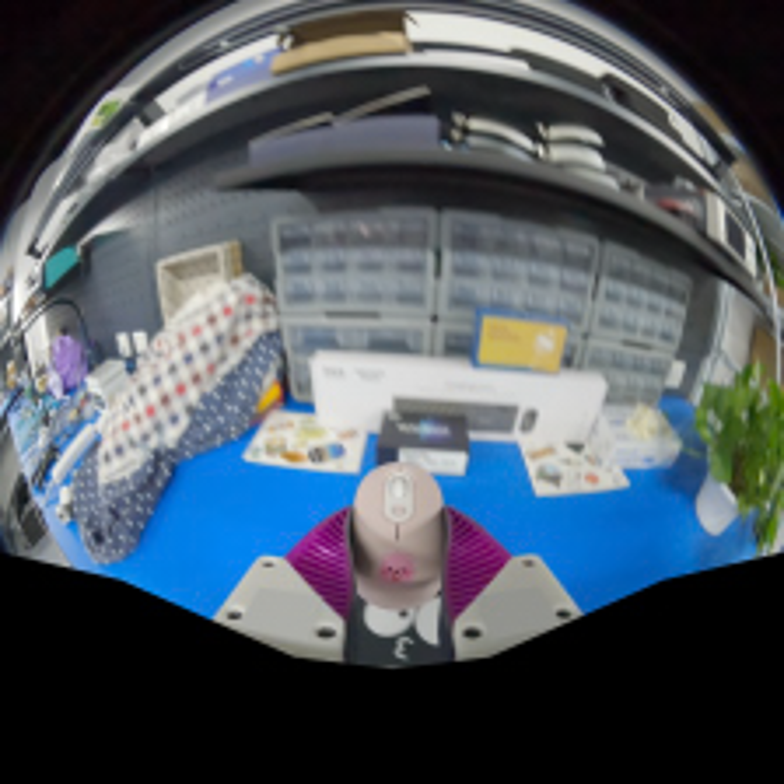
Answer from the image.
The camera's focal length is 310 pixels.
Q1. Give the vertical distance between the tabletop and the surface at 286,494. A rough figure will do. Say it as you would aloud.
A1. Zero millimetres

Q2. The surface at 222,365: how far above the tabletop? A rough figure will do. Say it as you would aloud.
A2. One hundred thirty-six millimetres

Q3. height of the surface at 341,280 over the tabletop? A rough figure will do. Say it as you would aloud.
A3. Two hundred sixty-eight millimetres

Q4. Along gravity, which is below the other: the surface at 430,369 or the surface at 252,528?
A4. The surface at 252,528

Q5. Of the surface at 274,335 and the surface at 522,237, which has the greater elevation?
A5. The surface at 522,237

